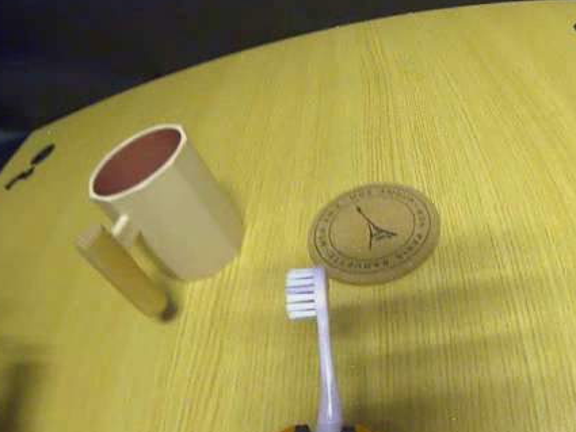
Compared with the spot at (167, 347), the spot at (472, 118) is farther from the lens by 6.4 cm.
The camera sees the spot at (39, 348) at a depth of 33.3 cm.
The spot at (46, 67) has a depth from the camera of 61.2 cm.
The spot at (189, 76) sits 63.6 cm from the camera.
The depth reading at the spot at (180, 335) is 28.4 cm.
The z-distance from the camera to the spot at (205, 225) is 28.8 cm.
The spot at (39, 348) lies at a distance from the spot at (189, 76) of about 49.0 cm.
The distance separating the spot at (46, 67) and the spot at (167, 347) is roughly 60.4 cm.
